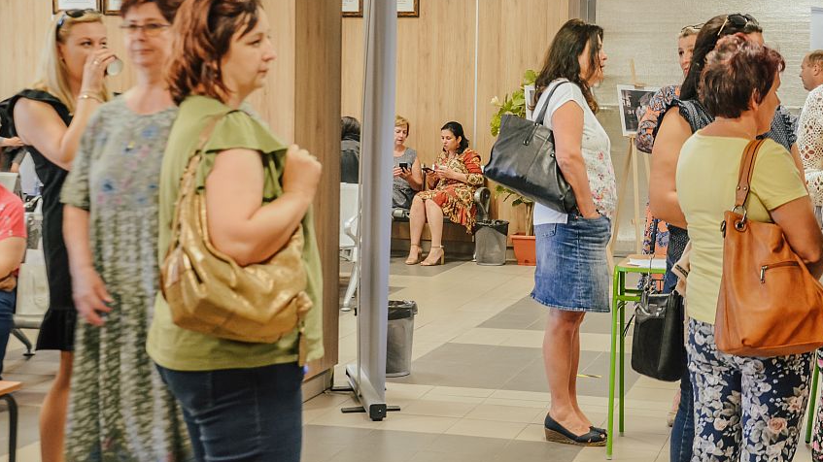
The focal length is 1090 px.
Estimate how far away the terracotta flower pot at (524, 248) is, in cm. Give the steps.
Opposite edges: (522, 234), (522, 265)
Real size ≈ 29.4 cm
Size in the image = 265 − 234 = 31 px
Distance = focal length × real size / size in the image = 1090 × 29.4 / 31 = 1033.7 cm
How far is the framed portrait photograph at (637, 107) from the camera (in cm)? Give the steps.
Opposite edges: (632, 85), (632, 135)
Real size ≈ 38.5 cm
Size in the image = 135 − 85 = 50 px
Distance = focal length × real size / size in the image = 1090 × 38.5 / 50 = 839.3 cm
